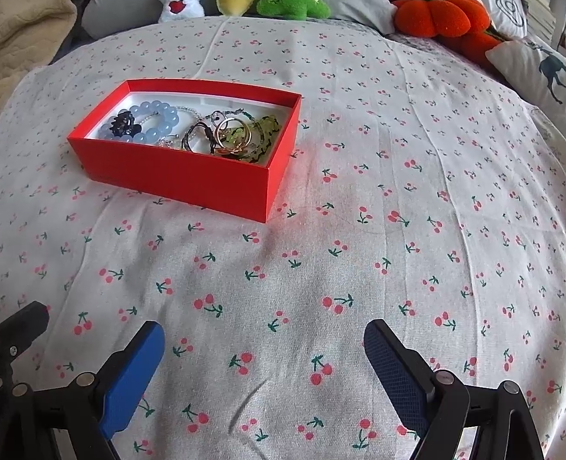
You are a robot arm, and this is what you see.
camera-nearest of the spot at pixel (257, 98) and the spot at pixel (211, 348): spot at pixel (211, 348)
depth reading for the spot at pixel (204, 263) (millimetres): 166
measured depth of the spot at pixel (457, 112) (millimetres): 316
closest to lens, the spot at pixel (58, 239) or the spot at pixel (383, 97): spot at pixel (58, 239)
